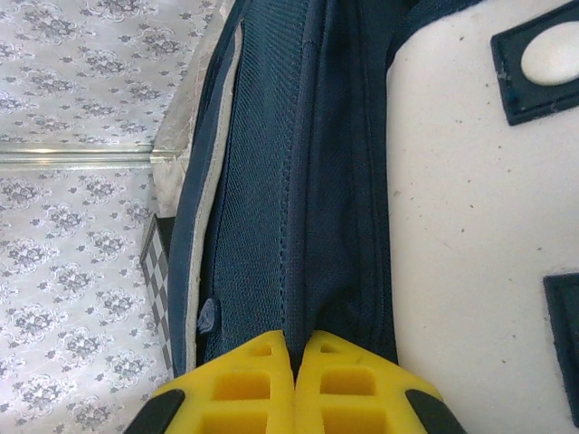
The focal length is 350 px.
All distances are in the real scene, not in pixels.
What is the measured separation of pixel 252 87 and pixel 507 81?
0.270 ft

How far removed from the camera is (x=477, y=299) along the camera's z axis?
0.074 m

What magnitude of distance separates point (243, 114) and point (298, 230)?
0.064 meters

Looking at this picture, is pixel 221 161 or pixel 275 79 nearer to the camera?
pixel 275 79

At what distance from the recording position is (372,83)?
106 millimetres

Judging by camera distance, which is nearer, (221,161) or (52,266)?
(221,161)

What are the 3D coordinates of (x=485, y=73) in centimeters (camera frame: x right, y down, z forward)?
(4.2, -3.1, 7.6)

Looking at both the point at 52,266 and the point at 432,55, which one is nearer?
the point at 432,55

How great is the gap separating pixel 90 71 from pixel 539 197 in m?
0.588

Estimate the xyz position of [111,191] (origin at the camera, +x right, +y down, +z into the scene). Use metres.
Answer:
(-0.362, -0.053, 0.710)

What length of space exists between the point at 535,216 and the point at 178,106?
0.565 metres

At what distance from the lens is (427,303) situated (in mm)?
83

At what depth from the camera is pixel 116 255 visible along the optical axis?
0.679 meters

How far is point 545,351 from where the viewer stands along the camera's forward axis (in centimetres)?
6.5

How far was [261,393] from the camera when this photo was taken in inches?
2.79

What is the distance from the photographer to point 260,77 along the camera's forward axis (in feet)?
0.400

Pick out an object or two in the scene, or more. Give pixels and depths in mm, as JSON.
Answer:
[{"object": "navy fabric", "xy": [312, 226], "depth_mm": 93}]

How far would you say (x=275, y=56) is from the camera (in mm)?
111
